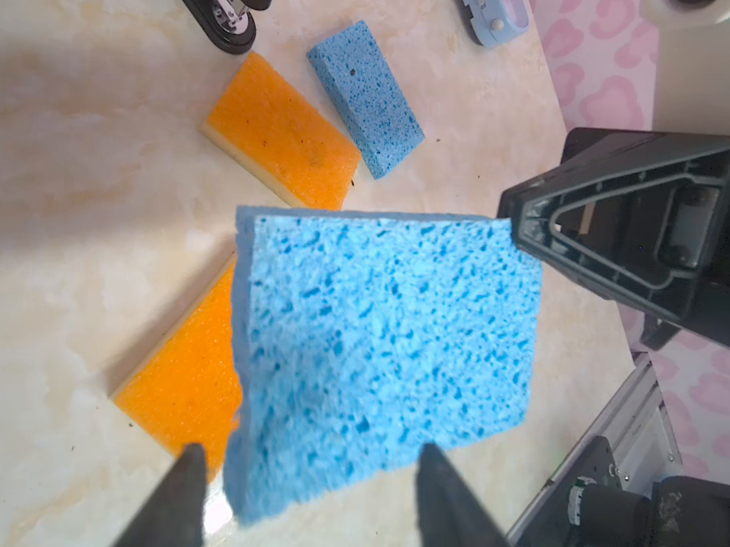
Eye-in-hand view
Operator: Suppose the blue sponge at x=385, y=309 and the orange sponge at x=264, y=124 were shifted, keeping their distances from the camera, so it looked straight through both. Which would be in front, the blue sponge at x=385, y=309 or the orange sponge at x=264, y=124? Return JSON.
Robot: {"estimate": "the blue sponge"}
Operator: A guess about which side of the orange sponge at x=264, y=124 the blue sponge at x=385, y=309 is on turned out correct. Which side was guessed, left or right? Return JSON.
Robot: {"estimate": "right"}
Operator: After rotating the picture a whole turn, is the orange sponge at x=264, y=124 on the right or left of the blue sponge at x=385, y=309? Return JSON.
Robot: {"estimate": "left"}
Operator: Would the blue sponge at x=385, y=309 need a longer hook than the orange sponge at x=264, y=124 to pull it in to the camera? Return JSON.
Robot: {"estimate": "no"}
